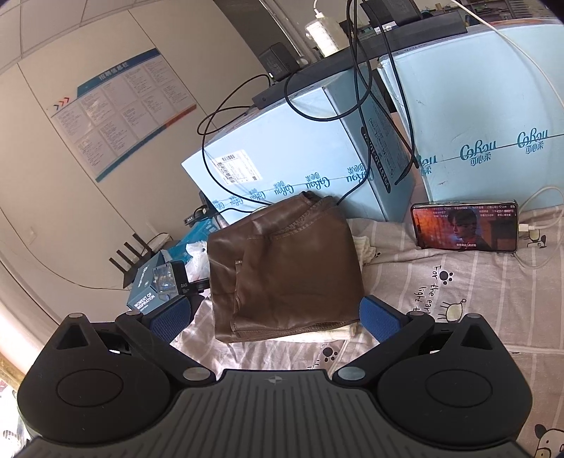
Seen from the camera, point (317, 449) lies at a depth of 3.4 cm.
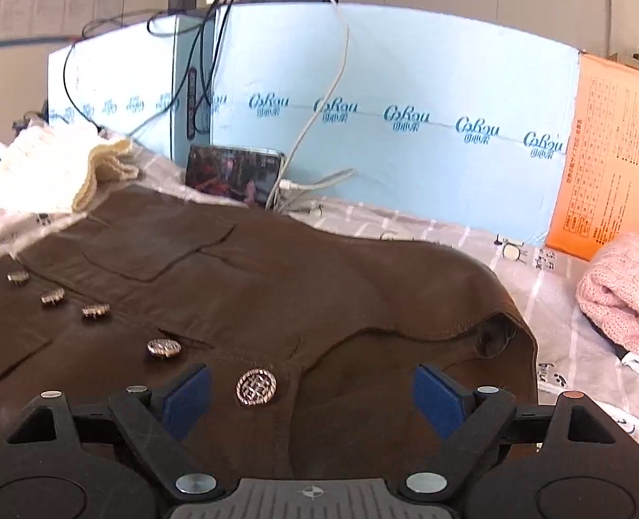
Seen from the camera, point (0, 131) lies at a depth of 151.0 cm.
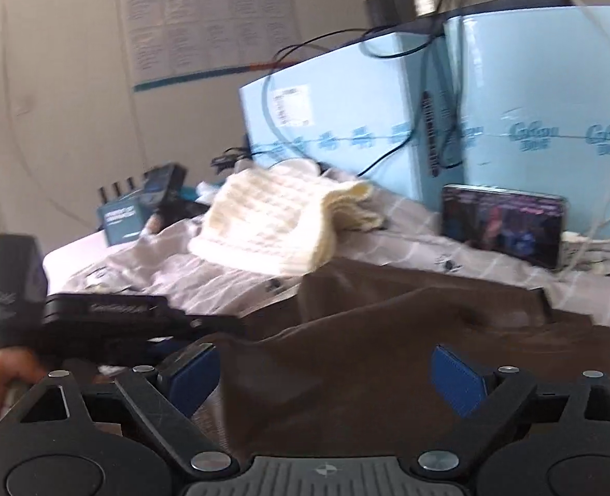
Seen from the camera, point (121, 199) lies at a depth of 78.7 cm.
